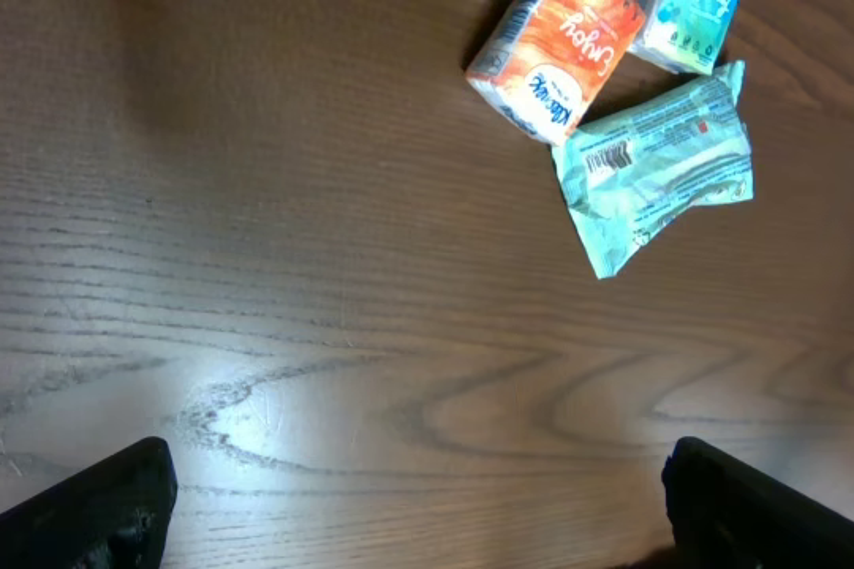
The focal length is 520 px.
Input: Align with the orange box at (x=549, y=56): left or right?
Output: right
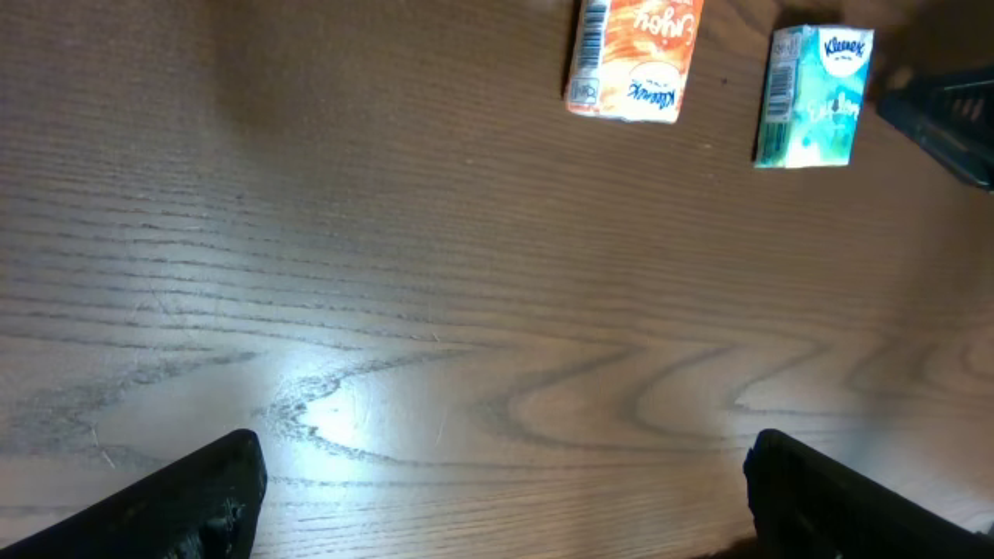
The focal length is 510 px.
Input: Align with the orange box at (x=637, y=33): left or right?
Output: right
